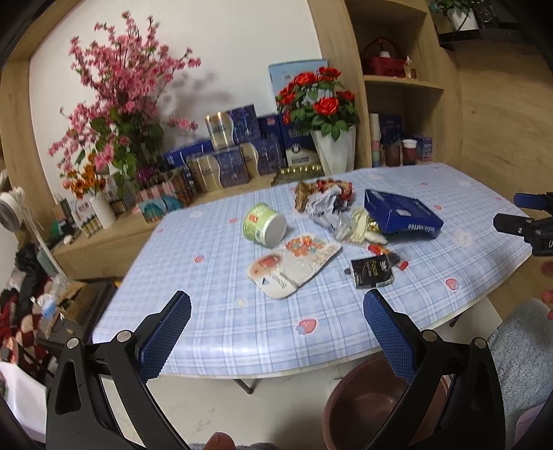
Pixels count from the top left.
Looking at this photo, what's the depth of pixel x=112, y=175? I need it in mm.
908

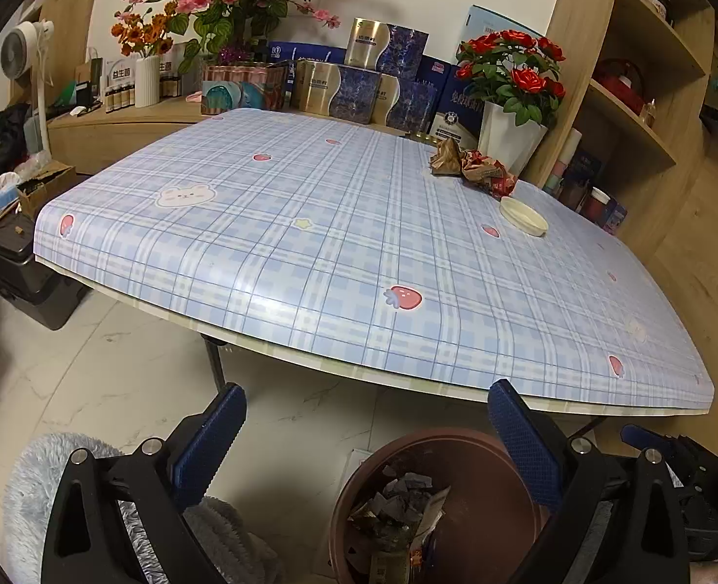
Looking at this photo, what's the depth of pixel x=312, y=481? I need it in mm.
524

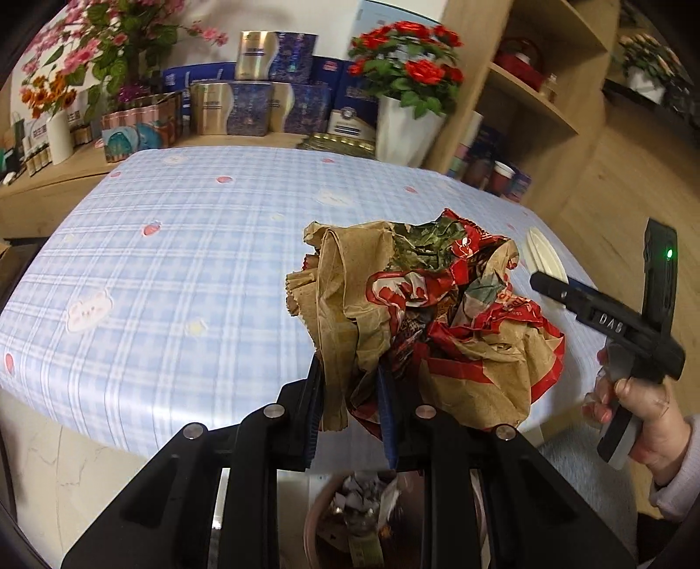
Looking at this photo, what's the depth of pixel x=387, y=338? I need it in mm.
106

